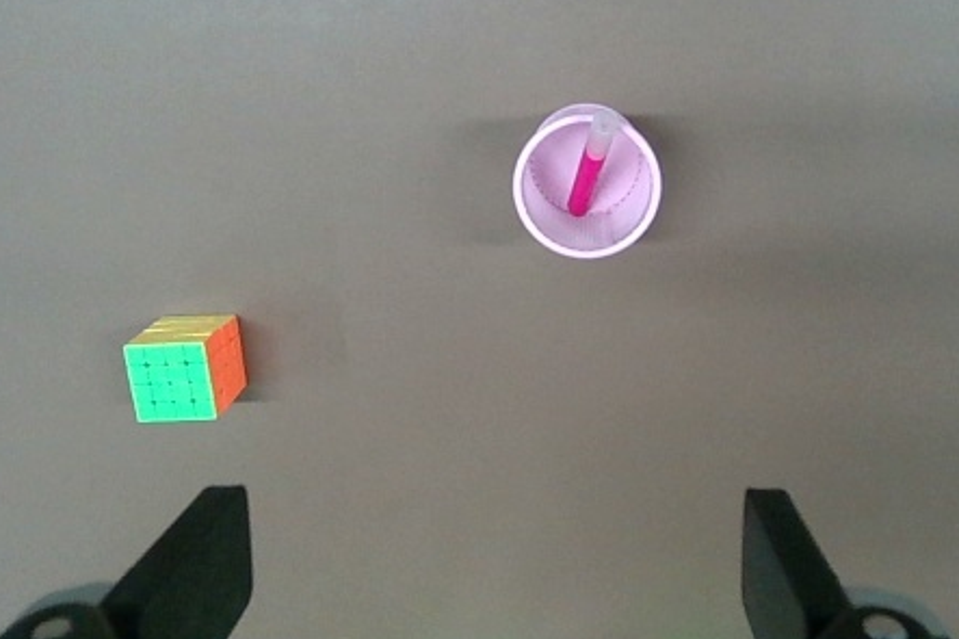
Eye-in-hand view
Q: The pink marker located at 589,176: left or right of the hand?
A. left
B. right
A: B
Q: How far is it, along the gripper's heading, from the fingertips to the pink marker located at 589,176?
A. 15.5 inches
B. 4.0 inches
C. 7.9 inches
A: A
